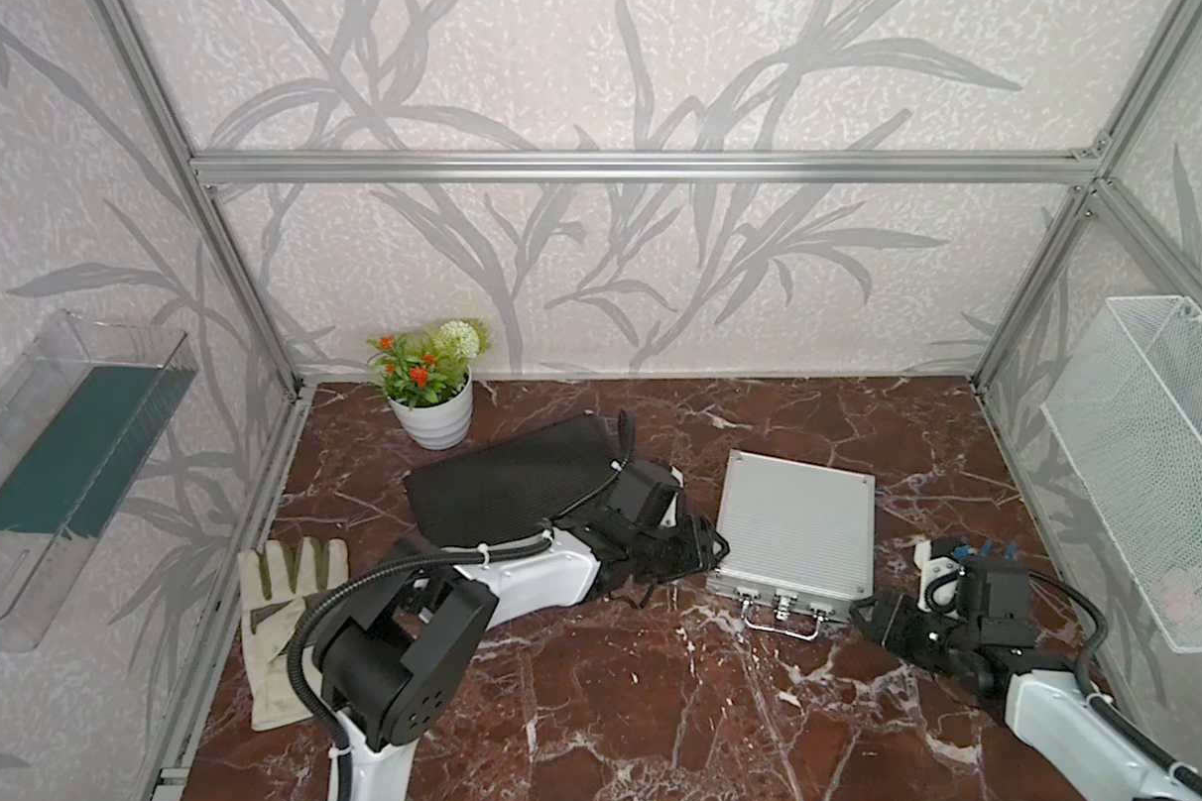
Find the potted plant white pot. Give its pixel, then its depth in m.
(425, 374), 1.029 m
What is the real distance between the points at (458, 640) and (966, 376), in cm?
106.9
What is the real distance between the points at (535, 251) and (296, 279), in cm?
37.0
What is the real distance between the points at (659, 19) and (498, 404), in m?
0.605
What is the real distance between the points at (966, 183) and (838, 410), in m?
0.373
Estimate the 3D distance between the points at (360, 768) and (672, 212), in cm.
80.4
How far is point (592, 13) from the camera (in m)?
0.839
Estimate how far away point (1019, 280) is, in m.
1.129
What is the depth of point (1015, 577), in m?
0.691
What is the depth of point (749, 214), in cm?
104.3
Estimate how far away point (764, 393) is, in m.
1.213
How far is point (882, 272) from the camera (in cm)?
111.9
